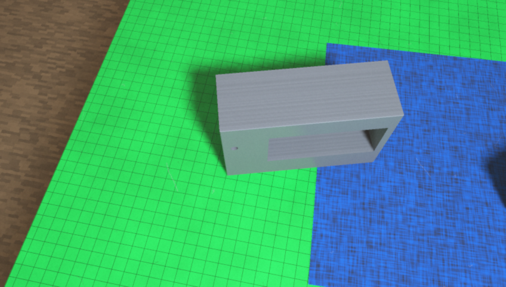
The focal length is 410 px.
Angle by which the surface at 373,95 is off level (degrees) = 0
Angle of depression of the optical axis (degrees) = 64
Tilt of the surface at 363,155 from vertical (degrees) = 1
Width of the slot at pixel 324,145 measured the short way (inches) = 2
